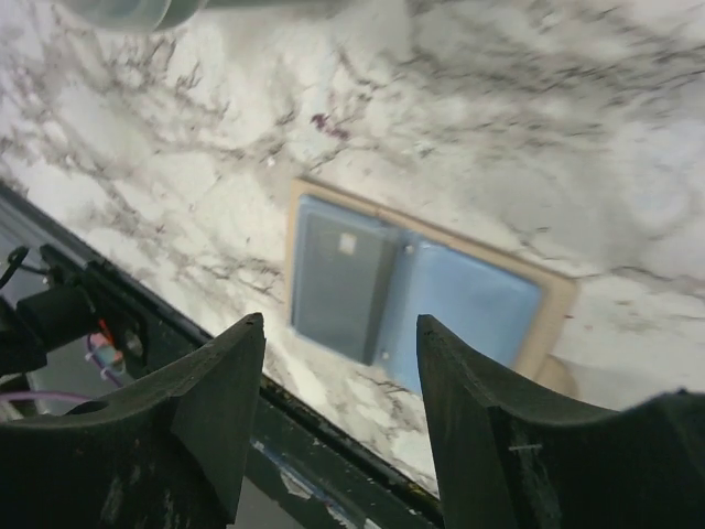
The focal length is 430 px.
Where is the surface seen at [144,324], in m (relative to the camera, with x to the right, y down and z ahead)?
(-0.217, 0.059, 0.442)

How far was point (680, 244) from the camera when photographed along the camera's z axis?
0.521 ft

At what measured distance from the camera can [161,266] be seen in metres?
0.38

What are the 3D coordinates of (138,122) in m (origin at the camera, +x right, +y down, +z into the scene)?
(-0.164, -0.109, 0.323)

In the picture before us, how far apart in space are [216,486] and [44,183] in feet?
1.62

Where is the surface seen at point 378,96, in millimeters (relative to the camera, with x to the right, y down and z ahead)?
(11, -82, 206)

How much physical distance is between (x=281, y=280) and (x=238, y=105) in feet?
0.38

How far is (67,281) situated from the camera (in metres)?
0.48

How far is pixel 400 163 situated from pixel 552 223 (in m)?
0.08

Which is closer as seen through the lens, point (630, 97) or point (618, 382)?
point (630, 97)

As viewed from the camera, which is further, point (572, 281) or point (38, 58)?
point (38, 58)

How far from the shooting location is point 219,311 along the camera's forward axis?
35.4 centimetres

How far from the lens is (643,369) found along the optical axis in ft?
0.60

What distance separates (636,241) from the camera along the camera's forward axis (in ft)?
0.55

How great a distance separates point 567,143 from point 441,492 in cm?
13.6

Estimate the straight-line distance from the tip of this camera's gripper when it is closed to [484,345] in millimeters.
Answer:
95

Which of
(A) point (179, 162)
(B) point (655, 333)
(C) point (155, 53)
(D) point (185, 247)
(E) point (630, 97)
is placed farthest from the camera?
(D) point (185, 247)

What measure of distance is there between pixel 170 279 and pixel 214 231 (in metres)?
0.09

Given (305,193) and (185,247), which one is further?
(185,247)

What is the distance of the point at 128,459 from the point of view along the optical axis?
0.06 m

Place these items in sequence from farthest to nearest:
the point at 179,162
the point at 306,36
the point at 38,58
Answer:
the point at 38,58 → the point at 179,162 → the point at 306,36

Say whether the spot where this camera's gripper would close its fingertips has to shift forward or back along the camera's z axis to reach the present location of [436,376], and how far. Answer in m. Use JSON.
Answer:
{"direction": "back", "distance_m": 0.040}

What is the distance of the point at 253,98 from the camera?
0.820ft

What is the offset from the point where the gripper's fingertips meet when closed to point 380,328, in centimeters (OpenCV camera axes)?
(2.0, 1.5, 9.4)

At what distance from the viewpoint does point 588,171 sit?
167 millimetres

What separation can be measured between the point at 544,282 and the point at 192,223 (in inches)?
10.03

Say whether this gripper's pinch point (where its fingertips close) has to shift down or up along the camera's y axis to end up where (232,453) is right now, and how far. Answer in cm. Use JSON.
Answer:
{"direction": "down", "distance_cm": 2.8}
